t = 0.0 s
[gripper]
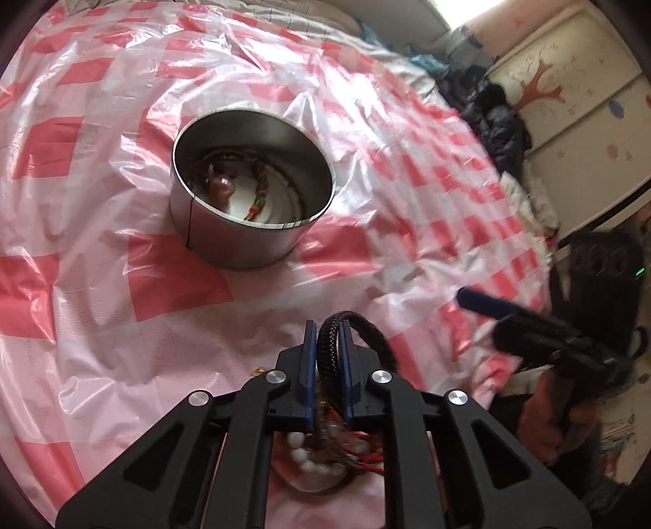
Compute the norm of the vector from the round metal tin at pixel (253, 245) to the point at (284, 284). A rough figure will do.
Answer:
0.04 meters
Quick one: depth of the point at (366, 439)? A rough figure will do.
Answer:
0.12 meters
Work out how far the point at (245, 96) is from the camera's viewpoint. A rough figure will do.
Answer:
0.21 meters
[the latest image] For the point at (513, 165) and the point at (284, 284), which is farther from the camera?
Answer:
the point at (513, 165)
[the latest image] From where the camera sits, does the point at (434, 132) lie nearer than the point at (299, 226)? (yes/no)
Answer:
no
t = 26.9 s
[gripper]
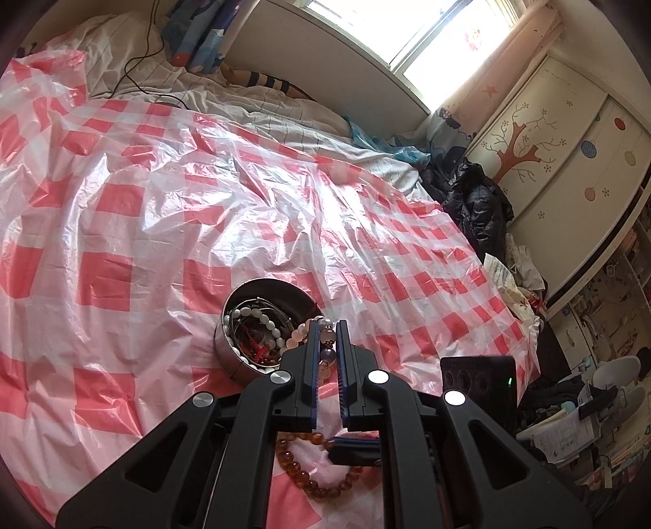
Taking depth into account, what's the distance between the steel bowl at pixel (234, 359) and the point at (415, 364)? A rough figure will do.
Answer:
0.28 meters
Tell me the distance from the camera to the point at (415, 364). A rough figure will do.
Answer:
0.34 meters
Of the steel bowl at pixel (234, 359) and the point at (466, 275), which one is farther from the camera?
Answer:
the point at (466, 275)
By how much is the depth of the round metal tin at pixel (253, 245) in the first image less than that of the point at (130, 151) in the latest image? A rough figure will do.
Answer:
0.14 meters
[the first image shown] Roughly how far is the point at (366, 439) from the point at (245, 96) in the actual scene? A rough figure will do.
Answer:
0.32 meters
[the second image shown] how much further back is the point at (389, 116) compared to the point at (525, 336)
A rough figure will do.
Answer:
0.61 meters
